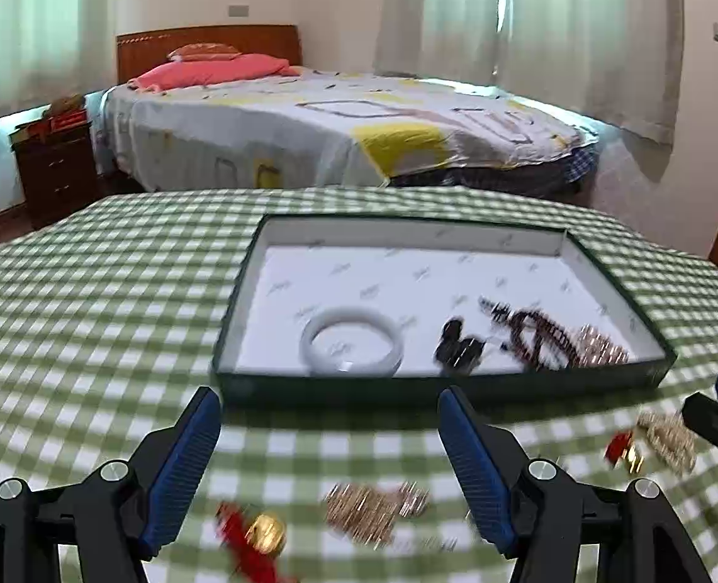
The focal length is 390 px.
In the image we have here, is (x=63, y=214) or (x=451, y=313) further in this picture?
(x=63, y=214)

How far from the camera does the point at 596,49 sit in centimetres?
117.8

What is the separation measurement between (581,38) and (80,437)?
1.930 metres

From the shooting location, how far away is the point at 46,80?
1380mm

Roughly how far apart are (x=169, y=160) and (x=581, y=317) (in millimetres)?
1208

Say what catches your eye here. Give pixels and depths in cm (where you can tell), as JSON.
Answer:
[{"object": "green-and-white checked tablecloth", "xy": [34, 343], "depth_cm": 23.3}, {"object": "white jade-like bangle", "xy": [352, 343]}, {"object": "tangled dark red bead string", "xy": [533, 333]}]

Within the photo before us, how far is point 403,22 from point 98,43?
174.3 centimetres

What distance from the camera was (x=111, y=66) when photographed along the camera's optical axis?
5.288ft

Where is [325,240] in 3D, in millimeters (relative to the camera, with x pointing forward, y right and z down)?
(380, -33, -50)

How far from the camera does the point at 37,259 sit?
0.341 meters

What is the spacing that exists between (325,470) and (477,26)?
2.015m

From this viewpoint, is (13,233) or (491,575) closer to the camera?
(491,575)

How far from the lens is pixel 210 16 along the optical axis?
6.543 ft

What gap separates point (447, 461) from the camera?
19.6 cm

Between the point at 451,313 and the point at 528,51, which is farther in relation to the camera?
the point at 528,51

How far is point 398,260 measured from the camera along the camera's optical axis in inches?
14.58

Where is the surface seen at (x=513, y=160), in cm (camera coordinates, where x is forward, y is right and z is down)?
(93.1, 41.4, -34.6)

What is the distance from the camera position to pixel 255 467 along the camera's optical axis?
184 mm
